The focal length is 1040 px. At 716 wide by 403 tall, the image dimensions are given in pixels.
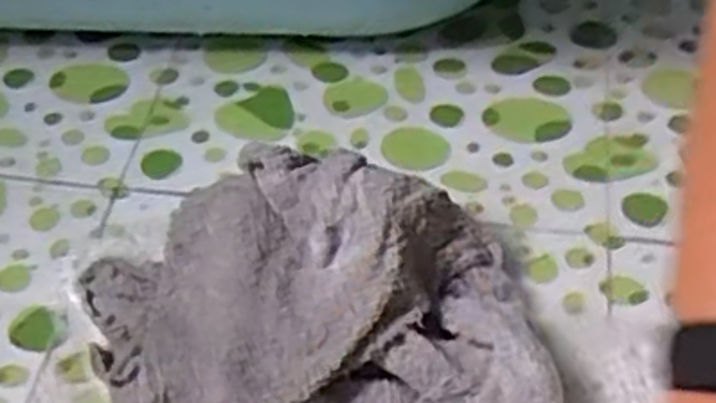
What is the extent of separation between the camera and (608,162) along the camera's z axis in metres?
0.660

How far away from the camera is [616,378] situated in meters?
0.544

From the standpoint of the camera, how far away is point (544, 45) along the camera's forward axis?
2.439 feet

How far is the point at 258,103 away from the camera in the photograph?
0.703 m

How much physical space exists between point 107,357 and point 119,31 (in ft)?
0.901

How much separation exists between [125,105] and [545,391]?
352 mm

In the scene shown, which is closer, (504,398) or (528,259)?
(504,398)

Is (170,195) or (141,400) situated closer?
(141,400)

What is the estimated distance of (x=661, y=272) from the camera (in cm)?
59.9

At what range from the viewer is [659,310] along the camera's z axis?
1.901 ft

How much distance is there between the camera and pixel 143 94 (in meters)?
0.706

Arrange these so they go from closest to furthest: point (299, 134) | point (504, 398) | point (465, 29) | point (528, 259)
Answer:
point (504, 398)
point (528, 259)
point (299, 134)
point (465, 29)

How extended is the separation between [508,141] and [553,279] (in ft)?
0.374

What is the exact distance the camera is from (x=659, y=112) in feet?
2.258

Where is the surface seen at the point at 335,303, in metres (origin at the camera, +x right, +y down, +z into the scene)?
(-0.011, 0.051, 0.523)

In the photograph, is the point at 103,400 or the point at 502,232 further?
the point at 502,232

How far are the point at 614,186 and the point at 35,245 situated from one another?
35.2 cm

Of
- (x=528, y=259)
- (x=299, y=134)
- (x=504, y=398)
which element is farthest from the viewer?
(x=299, y=134)

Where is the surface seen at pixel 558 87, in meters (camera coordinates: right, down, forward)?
(0.134, -0.076, 0.710)

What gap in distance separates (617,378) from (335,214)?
0.168m

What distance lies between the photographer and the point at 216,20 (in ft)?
2.319

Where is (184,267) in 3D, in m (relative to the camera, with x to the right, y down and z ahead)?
(-0.096, 0.036, 0.571)

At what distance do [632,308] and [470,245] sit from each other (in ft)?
0.313
